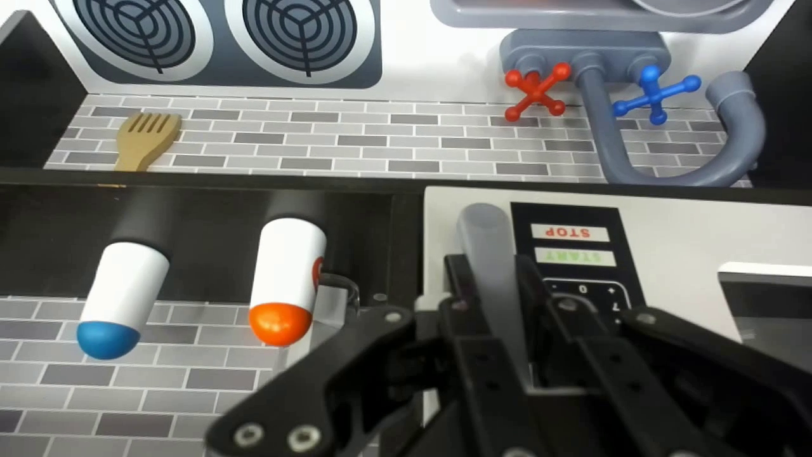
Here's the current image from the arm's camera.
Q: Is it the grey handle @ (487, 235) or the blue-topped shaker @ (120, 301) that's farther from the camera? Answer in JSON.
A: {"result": "blue-topped shaker"}
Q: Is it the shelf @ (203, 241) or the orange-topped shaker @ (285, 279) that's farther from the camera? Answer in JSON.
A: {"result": "shelf"}
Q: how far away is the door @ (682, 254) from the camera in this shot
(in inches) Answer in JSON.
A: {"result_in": 7.7}
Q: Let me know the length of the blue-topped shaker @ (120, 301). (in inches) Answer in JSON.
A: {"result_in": 2.4}
